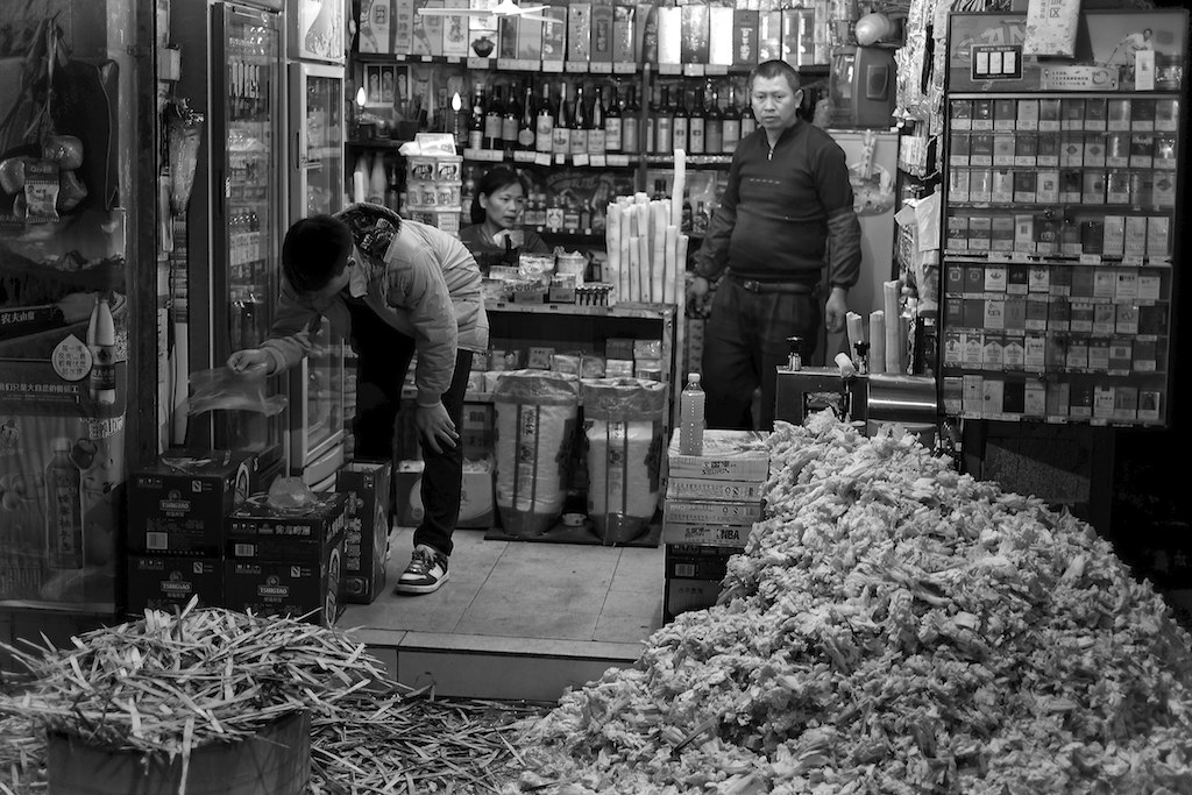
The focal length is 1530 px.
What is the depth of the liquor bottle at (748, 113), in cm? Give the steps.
Endpoints: (747, 88), (747, 136)
Actual size ≈ 28.3 cm
Size in pixels = 136 - 88 = 48 px
Distance = focal length · actual size / size in pixels = 1530 · 28.3 / 48 = 902.1 cm
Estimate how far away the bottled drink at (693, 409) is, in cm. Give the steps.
Endpoints: (692, 373), (692, 456)
Actual size ≈ 29.9 cm
Size in pixels = 456 - 373 = 83 px
Distance = focal length · actual size / size in pixels = 1530 · 29.9 / 83 = 551.2 cm
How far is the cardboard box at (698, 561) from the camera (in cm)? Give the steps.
Endpoints: (665, 546), (742, 551)
Actual size ≈ 27.4 cm
Size in pixels = √((742 - 665)² + (551 - 546)²) = 77 px
Distance = focal length · actual size / size in pixels = 1530 · 27.4 / 77 = 544.4 cm
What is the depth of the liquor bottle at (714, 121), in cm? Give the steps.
Endpoints: (713, 87), (713, 154)
Actual size ≈ 40.2 cm
Size in pixels = 154 - 87 = 67 px
Distance = focal length · actual size / size in pixels = 1530 · 40.2 / 67 = 918.0 cm
